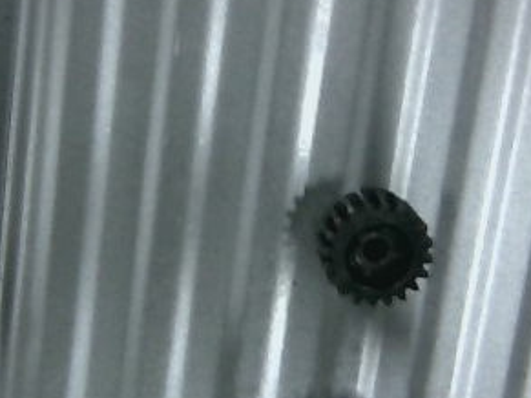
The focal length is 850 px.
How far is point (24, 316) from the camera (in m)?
0.176
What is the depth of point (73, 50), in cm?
16.6
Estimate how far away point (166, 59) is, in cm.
16.6
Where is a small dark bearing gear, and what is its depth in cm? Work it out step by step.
Pixel: (374, 243)
Endpoints: (375, 188), (375, 302)
Size in the image = 302 - 188 = 114 px
Real size ≈ 2.2 cm
Depth = focal length · real size / size in the image = 850 · 2.2 / 114 = 16.4 cm
